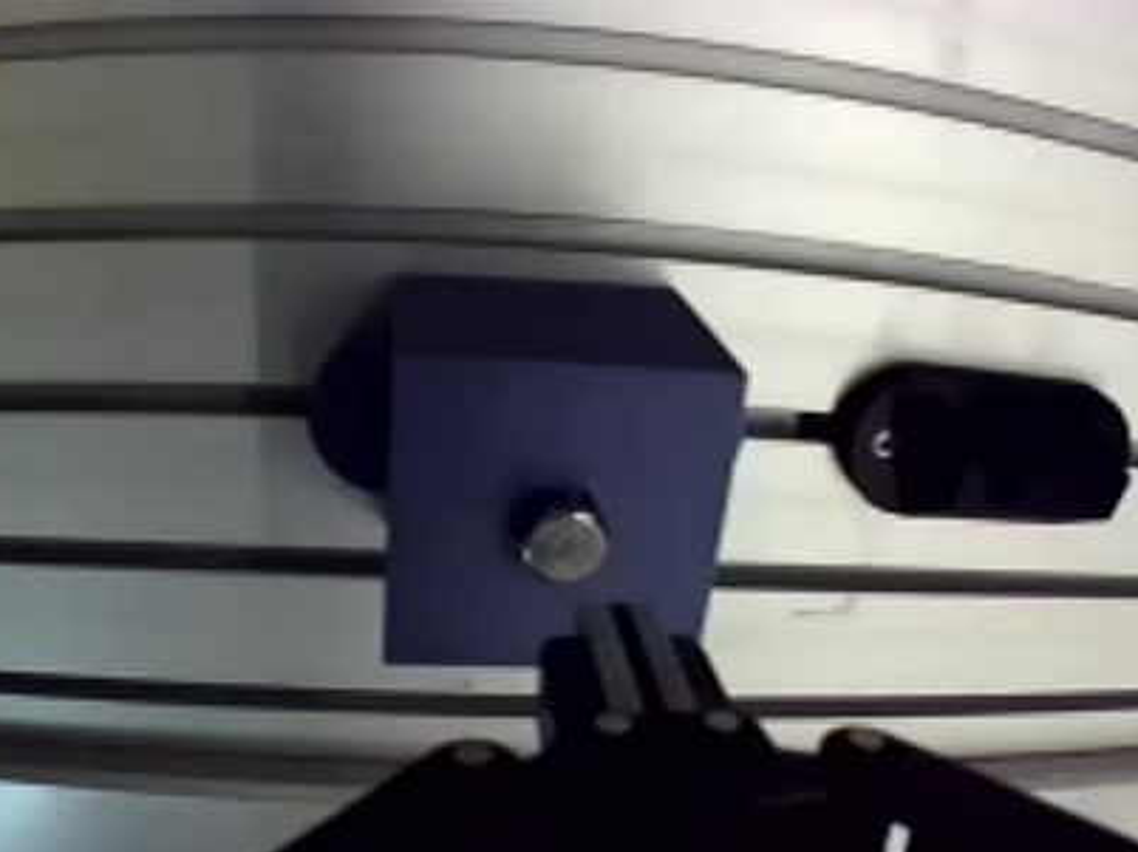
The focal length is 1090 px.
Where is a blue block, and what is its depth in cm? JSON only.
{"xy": [567, 383], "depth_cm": 21.9}
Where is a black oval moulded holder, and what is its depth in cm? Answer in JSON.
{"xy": [975, 445], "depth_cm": 28.7}
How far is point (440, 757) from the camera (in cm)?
13.2
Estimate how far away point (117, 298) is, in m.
0.278
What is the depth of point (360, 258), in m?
0.276
